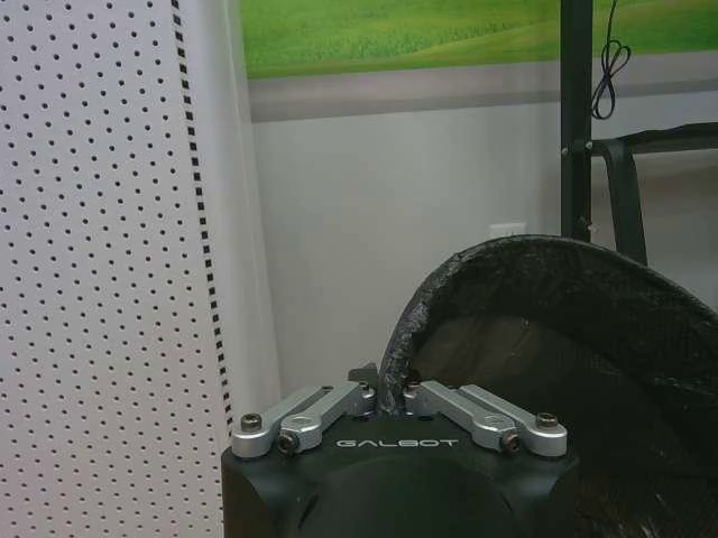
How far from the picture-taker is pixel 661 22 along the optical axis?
0.944 m

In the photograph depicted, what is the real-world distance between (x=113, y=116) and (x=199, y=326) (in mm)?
200

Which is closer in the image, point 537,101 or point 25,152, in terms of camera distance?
point 25,152

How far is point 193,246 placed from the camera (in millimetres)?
408

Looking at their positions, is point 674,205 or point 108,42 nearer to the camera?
point 108,42

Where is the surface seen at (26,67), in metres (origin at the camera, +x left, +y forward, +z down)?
(0.276, 0.365, -0.172)

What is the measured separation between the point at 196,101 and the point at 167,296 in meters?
0.179

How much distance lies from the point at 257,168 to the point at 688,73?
0.959 metres

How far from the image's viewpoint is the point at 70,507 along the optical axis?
439mm

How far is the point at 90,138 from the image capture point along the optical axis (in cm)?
38.1

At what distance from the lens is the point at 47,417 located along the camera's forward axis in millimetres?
420

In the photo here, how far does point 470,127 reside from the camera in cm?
93.0

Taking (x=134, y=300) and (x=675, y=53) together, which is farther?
(x=675, y=53)

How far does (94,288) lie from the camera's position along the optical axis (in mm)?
405

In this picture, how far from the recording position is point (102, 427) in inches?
16.90

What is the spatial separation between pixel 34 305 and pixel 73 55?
0.221 m

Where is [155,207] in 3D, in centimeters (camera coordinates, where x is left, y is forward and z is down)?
(18.4, 39.8, -6.1)

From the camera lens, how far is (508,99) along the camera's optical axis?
930 millimetres

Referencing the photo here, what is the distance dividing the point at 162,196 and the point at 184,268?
0.067 meters

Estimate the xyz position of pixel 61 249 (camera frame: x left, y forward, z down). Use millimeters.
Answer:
(268, 395, -23)

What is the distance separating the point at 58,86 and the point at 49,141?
0.153 ft
